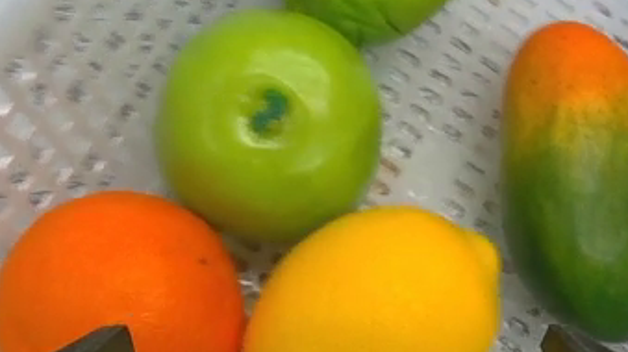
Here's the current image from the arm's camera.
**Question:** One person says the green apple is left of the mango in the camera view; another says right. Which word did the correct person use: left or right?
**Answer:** left

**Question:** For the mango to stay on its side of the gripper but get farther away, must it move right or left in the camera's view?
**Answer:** right

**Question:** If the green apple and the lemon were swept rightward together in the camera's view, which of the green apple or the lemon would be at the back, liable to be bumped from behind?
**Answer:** the green apple

